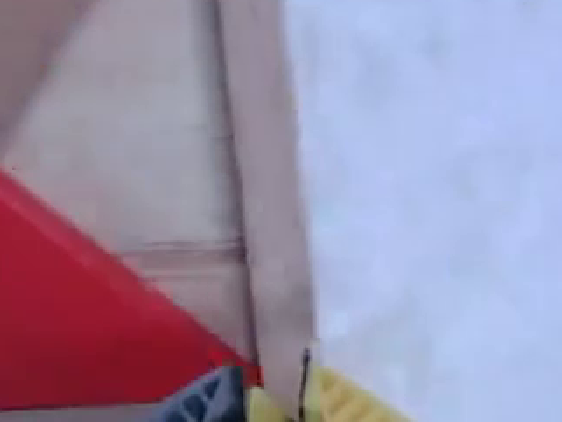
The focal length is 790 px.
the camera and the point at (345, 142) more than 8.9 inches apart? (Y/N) N
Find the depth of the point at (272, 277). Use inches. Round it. 6 inches
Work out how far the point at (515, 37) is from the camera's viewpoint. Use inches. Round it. 5 inches
